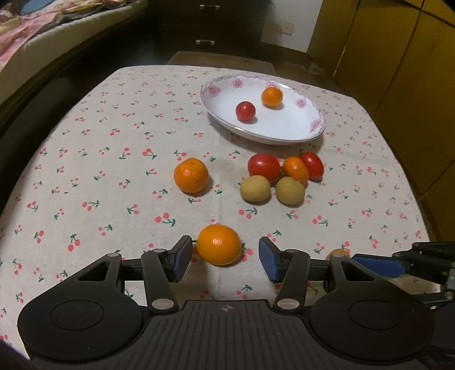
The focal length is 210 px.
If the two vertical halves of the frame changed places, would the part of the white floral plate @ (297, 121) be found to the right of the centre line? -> no
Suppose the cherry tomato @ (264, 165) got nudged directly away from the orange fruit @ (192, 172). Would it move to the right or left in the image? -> right
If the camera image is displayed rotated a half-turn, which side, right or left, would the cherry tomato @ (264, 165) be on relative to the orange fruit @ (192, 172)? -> left
